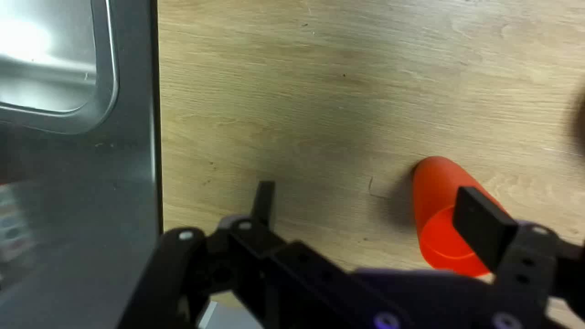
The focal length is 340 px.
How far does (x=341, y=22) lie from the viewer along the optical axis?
355 mm

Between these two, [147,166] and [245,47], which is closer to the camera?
[245,47]

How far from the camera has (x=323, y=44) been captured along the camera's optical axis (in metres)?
0.366

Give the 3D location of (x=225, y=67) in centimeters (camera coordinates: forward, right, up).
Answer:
(39.4, -8.2, 11.5)

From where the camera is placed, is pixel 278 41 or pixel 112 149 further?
pixel 112 149

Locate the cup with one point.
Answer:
(433, 183)

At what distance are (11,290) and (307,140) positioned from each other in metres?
0.663

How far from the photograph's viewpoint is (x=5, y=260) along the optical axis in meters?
0.609

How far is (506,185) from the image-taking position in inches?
15.69

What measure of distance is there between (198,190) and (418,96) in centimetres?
31.1

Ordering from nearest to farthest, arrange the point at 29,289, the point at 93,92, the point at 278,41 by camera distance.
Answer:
the point at 278,41
the point at 93,92
the point at 29,289

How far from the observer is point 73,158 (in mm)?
490

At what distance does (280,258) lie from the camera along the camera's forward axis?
3.62 inches

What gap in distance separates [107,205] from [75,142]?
105mm

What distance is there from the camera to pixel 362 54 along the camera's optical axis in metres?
0.364

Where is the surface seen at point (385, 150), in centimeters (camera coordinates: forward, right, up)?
(40.3, 10.8, 1.8)

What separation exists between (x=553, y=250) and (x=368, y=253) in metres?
0.379

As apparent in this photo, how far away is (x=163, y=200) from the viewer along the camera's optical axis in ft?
1.598
